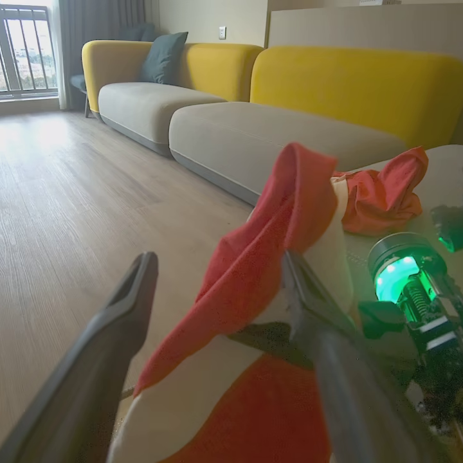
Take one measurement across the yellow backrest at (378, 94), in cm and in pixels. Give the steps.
Physical size ≈ 112.1 cm
Endpoints: (252, 80), (462, 104)
Apparent size = √((462 - 252)² + (104 - 80)²) = 211 px
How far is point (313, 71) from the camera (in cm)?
167.6
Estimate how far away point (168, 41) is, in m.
2.56
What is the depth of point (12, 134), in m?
2.43
